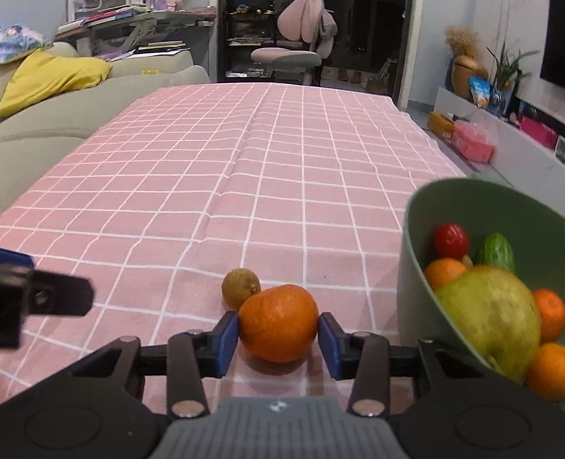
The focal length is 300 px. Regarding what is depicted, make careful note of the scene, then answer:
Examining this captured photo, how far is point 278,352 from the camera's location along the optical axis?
130 mm

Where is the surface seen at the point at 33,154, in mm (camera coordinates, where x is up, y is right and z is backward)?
(154, -480, -436)

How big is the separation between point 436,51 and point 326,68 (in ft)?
5.163

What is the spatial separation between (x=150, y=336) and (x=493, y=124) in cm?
212.4

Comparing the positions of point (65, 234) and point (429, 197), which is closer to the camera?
point (429, 197)

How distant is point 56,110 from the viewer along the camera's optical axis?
0.640 meters

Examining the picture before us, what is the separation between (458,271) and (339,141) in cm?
33.2

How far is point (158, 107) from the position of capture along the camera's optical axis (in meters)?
0.606

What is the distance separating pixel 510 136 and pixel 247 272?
191.7 centimetres

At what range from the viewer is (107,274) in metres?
0.209

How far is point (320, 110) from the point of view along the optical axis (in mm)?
608

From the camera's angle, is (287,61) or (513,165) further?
(287,61)

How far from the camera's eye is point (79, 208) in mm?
281

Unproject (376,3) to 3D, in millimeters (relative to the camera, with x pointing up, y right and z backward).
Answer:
(2748, 1128, -2834)

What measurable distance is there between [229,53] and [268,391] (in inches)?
107.89

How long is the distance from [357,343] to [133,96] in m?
0.870

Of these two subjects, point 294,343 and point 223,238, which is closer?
point 294,343

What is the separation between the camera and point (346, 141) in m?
0.459

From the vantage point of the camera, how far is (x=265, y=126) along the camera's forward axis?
1.606 feet

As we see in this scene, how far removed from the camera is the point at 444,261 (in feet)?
0.583

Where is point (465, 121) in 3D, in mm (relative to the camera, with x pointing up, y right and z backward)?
(782, 1294, -1804)

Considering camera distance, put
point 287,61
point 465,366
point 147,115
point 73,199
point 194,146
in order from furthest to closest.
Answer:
point 287,61 → point 147,115 → point 194,146 → point 73,199 → point 465,366

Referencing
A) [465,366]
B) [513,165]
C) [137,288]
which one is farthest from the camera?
[513,165]
